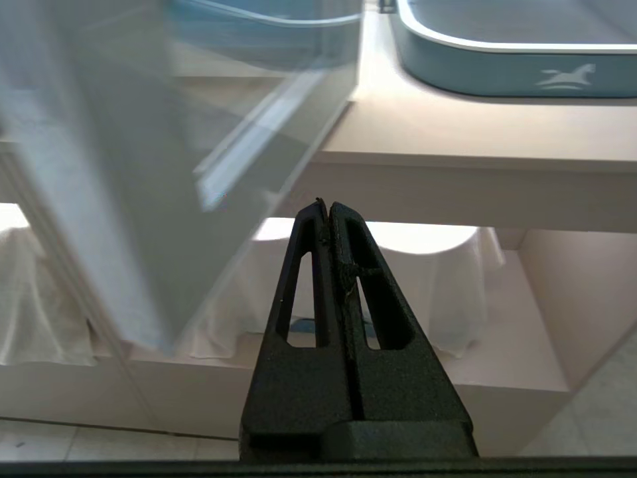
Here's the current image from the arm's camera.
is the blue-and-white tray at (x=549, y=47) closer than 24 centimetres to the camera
No
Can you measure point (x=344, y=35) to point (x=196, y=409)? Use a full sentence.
The 3D distance between point (x=344, y=35) and point (x=196, y=409) comes to 83.2 centimetres.
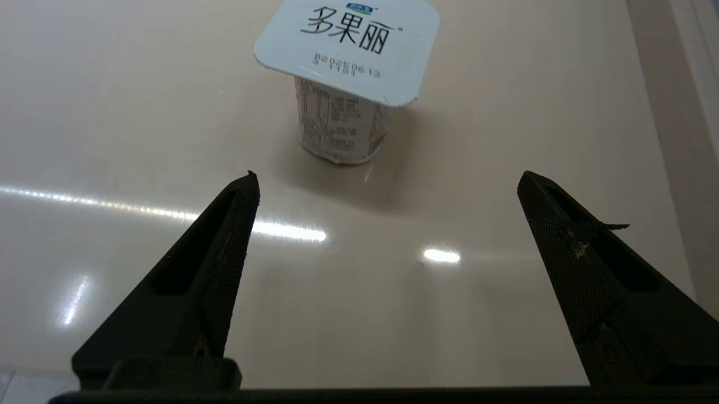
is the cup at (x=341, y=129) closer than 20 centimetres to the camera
Yes
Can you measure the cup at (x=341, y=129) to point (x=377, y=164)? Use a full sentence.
The 3D distance between the cup at (x=341, y=129) and point (x=377, y=164) comes to 3.9 centimetres.
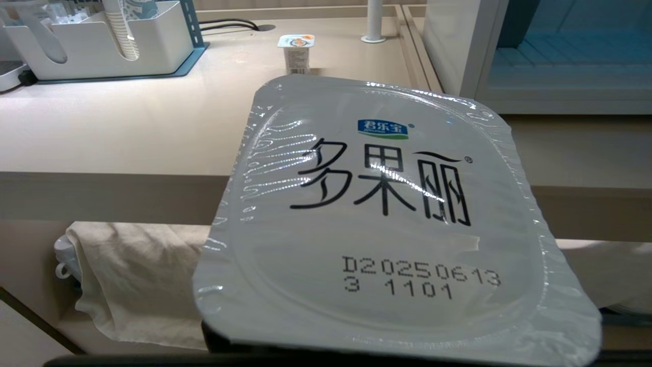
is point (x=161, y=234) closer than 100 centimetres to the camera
Yes
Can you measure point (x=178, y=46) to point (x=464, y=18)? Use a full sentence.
The 3D distance between point (x=178, y=46) and point (x=464, y=18) comes to 53.6 centimetres.
